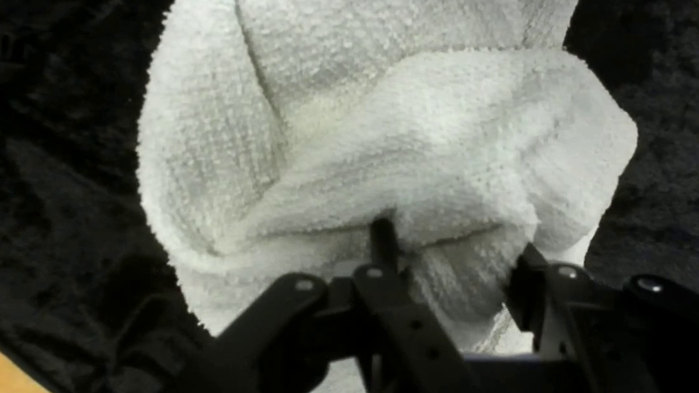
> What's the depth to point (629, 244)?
About 199 mm.
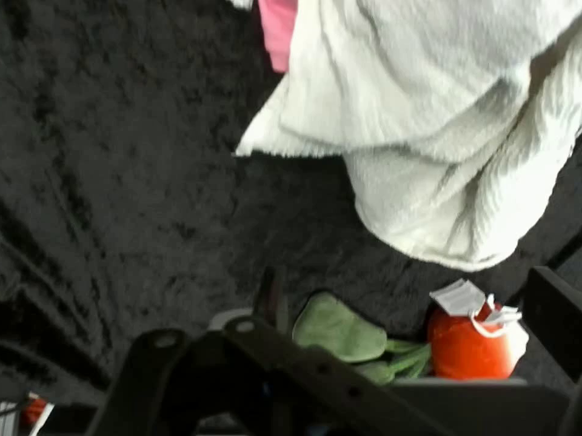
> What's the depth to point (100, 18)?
About 299 mm.
